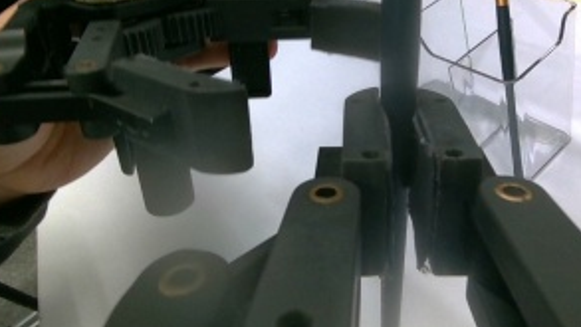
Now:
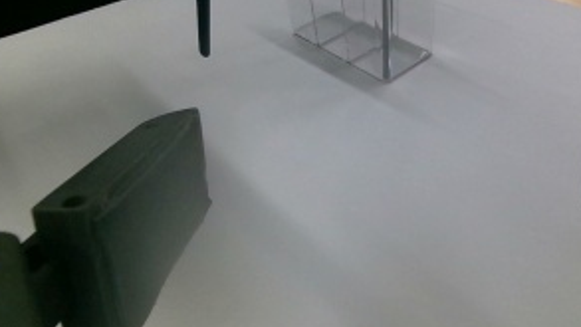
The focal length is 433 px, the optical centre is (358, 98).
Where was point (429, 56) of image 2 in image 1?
[569, 141]
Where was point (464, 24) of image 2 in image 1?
out of view
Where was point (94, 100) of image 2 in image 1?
[192, 221]
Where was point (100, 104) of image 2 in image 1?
[198, 226]
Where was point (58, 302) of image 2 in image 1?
on the gripper
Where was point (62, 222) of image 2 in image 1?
on the gripper
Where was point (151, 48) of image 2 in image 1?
hidden
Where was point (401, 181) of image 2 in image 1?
out of view
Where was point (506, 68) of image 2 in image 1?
out of view
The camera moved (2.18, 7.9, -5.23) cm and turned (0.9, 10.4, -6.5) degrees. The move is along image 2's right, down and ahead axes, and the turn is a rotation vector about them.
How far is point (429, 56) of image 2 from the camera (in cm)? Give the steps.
Match in image 1: (569, 141)
Lens distortion: small
Without the rotation = (569, 141) rotated by (-0.9, -10.4, 6.5) degrees = (473, 163)
Shift in y = 163 - 56 = 107 px
Pixels from centre = 163 - 98 = 65 px
Depth = (focal length × move down - pixels from centre × move ahead) / shift = (433 × 7.9 - 65 × (-5.23)) / 107 = (3420.7 - (-339.95)) / 107 = 3760.65 / 107 = 35.1 cm
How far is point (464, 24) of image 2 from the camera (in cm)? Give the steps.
Match in image 1: out of view, so can't triangulate
Depth ≈ 39.3 cm
